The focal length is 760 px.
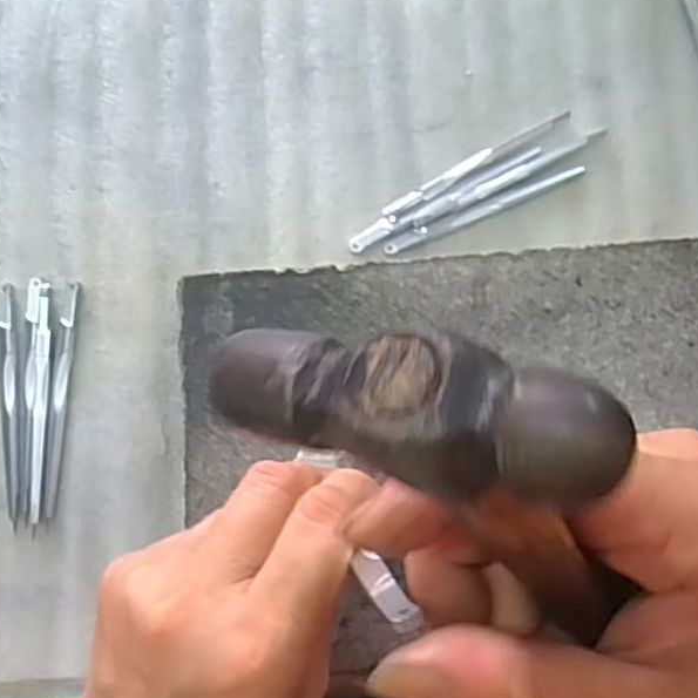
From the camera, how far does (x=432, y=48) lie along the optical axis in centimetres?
36.4

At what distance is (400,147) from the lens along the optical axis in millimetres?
358

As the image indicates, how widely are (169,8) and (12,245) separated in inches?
5.37

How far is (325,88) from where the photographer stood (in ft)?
1.180

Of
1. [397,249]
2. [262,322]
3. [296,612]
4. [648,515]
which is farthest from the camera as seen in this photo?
[397,249]

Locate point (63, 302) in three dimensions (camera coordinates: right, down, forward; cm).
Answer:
(-12.9, -2.1, 34.0)

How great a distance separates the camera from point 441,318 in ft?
0.965

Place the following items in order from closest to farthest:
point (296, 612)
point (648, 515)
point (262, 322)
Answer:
point (648, 515), point (296, 612), point (262, 322)

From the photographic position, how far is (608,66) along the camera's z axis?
0.371m

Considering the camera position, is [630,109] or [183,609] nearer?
[183,609]

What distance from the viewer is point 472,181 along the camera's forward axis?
14.02 inches

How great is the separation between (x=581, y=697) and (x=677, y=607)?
0.084ft

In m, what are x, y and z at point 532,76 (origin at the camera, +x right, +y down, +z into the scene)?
(0.089, -0.132, 0.368)

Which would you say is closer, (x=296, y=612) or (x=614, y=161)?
(x=296, y=612)

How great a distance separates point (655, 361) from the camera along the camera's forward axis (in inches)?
11.77

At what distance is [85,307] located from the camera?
0.340 meters

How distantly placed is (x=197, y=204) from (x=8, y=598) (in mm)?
191

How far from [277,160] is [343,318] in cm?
10.3

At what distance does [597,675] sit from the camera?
155mm

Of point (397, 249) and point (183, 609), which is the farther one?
point (397, 249)

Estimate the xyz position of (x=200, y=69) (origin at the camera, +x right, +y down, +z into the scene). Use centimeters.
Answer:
(-7.1, -13.3, 35.7)

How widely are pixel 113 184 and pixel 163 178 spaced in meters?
0.024

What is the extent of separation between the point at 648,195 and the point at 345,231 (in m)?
0.146
